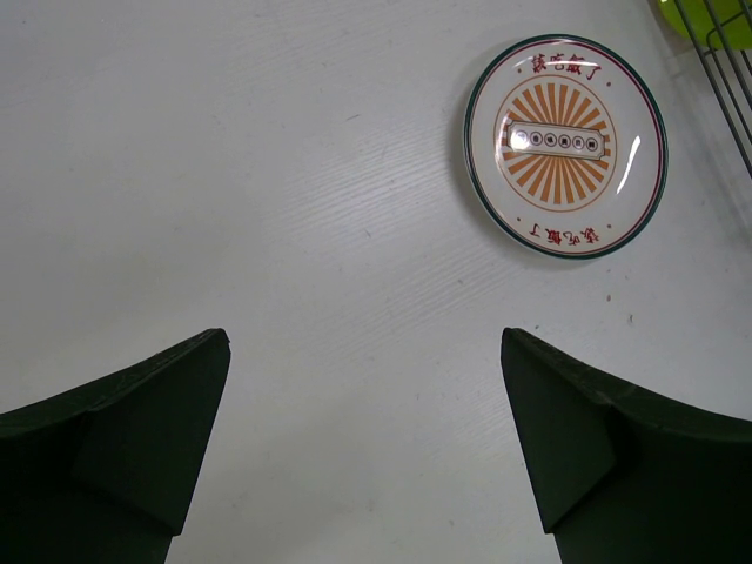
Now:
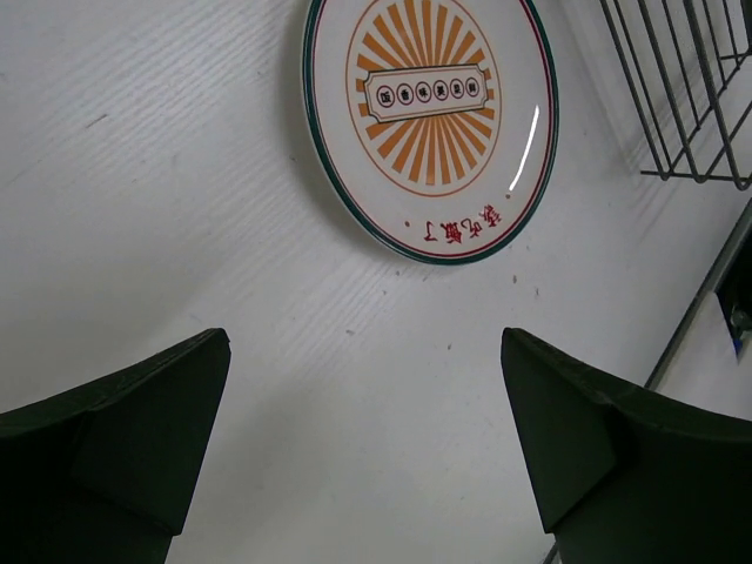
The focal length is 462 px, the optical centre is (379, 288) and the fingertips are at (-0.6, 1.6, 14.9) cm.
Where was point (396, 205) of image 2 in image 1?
[513, 205]
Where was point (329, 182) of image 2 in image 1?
[469, 177]
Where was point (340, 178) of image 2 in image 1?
[477, 176]
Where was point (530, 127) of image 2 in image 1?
[638, 181]
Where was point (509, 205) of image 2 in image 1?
[608, 232]
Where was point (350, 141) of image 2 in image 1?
[490, 157]
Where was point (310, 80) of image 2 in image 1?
[470, 115]
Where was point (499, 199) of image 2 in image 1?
[601, 226]
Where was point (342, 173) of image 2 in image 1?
[479, 174]
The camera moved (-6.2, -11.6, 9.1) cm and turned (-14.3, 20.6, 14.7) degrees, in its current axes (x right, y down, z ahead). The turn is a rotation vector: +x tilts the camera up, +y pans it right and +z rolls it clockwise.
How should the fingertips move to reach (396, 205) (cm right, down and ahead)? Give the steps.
Match in image 1: (513, 205)
Lens distortion: small
Corrected for the turn = (513, 205) rotated by (14.3, -20.6, -14.7) degrees = (306, 70)
Parallax in y = 70 − 205 = -135 px
Pixels from centre = 70 − 288 = -218 px
Depth = (focal length × move down − pixels from centre × move ahead) / parallax = (462 × (-11.6) − (-218) × 9.1) / (-135) = (-5359.2 − (-1983.8)) / (-135) = -3375.4 / (-135) = 25.0 cm
Right of the camera = (x − centre x) × depth / focal length = (396 − 379) × 25.0 / 462 = 0.9 cm
Down from the camera = (y − centre y) × depth / focal length = (205 − 288) × 25.0 / 462 = -4.5 cm
Offset = (right, down, depth) − fingertips = (0.9, -4.5, 25.0) − (-0.6, 1.6, 14.9) = (1.5, -6.1, 10.1) cm
Between the fingers? no
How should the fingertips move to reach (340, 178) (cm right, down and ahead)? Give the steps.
Match in image 1: (477, 176)
Lens distortion: small
Corrected for the turn = (477, 176) rotated by (14.3, -20.6, -14.7) degrees = (260, 41)
Parallax in y = 41 − 178 = -137 px
Pixels from centre = 41 − 288 = -247 px
Depth = (focal length × move down − pixels from centre × move ahead) / parallax = (462 × (-11.6) − (-247) × 9.1) / (-137) = (-5359.2 − (-2247.7)) / (-137) = -3111.5 / (-137) = 22.7 cm
Right of the camera = (x − centre x) × depth / focal length = (340 − 379) × 22.7 / 462 = -1.9 cm
Down from the camera = (y − centre y) × depth / focal length = (178 − 288) × 22.7 / 462 = -5.4 cm
Offset = (right, down, depth) − fingertips = (-1.9, -5.4, 22.7) − (-0.6, 1.6, 14.9) = (-1.3, -7.0, 7.8) cm
Between the fingers? no
